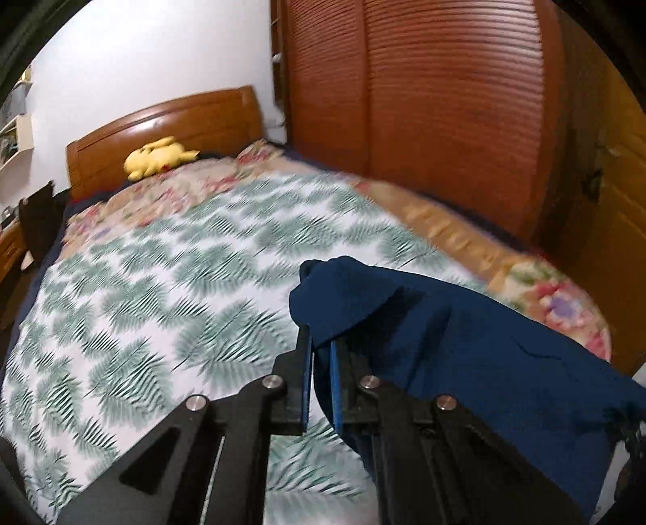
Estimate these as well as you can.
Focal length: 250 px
yellow plush toy position in the image	column 156, row 158
slatted wooden wardrobe (x, y)	column 424, row 105
depth reading for pixel column 330, row 56	84.0 centimetres.
measured depth of the bed located at column 170, row 259	54.9 centimetres.
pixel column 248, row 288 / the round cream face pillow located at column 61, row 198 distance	No round cream face pillow visible.
